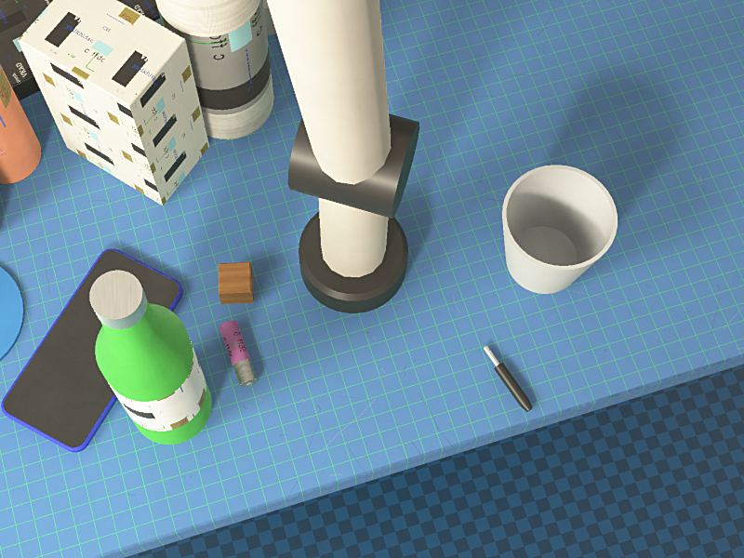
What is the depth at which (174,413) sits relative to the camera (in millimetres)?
812

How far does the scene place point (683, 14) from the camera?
3.379ft

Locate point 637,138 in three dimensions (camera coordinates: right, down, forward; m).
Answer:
(0.220, -0.117, 0.984)

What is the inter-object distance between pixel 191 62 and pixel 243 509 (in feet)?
1.08

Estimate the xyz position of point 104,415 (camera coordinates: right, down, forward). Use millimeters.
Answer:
(-198, 101, 881)

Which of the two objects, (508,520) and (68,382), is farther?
(508,520)

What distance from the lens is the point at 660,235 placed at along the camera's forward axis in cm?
95.1

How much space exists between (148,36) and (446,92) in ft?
0.91

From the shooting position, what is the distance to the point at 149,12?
3.258 feet

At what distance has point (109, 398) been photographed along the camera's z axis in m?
0.88

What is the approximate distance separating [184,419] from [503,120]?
14.44 inches

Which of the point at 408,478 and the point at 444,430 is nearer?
the point at 444,430

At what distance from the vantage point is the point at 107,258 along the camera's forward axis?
926 mm

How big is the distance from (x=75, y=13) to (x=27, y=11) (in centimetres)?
18.2

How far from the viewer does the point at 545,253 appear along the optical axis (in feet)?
3.08

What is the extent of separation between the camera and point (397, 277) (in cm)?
89.9

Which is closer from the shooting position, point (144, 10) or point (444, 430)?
point (444, 430)
